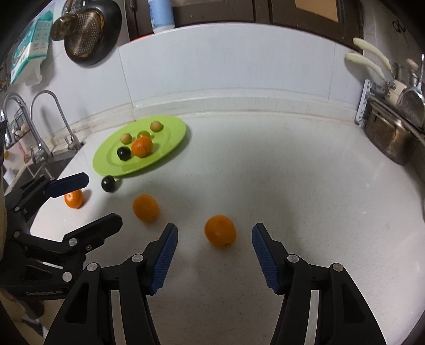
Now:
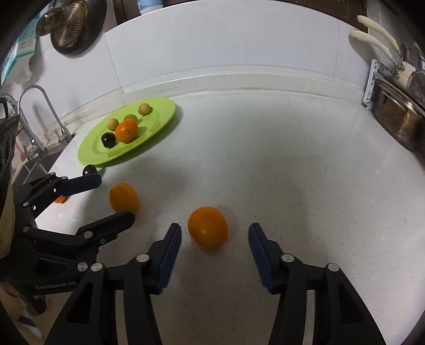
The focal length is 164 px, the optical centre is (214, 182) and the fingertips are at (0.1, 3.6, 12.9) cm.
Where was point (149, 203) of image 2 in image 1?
[167, 212]
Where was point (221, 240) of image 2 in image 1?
[230, 241]
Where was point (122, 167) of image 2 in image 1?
[138, 180]
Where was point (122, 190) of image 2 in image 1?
[145, 200]
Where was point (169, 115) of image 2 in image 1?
[181, 135]
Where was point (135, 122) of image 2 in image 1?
[150, 139]
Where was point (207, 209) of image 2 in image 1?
[220, 217]
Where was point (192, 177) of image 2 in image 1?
[204, 192]
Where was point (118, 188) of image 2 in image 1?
[141, 198]
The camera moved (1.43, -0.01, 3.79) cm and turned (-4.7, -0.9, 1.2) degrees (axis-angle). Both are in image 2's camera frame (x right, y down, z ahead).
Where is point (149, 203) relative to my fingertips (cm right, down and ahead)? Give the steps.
In image 1: (167, 212)
Lens distortion: too large to triangulate
Depth by eye ≈ 16.7 cm
Right of the camera ≈ -7.1 cm
Down from the camera ≈ 2.3 cm
Offset = (right, down, depth) - fingertips = (-7.1, 2.3, 16.7) - (0.1, 3.6, 12.9) = (-7.2, -1.3, 3.8) cm
Is that point where the fingertips would close? no
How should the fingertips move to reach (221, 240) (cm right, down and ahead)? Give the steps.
In image 1: (230, 241)
Lens distortion: small
Corrected for the turn = (230, 241) rotated by (4.7, 0.9, -1.2) degrees = (233, 226)
Parallax in y = 226 - 240 = -14 px
Pixels from centre = 226 - 182 = 44 px
Depth = (focal length * move down - pixels from centre * move ahead) / parallax = (164 * (-0.01) - 44 * 3.79) / (-14) = (-1.64 - 166.76) / (-14) = -168.4 / (-14) = 12.0 cm
Right of the camera = (x - centre x) * depth / focal length = (221 - 214) * 12.0 / 164 = 0.5 cm
Down from the camera = (y - centre y) * depth / focal length = (240 - 182) * 12.0 / 164 = 4.2 cm
Offset = (right, down, depth) - fingertips = (0.5, 4.2, 12.0) - (0.1, 3.6, 12.9) = (0.4, 0.6, -0.9) cm
Is that point where the fingertips would close? yes
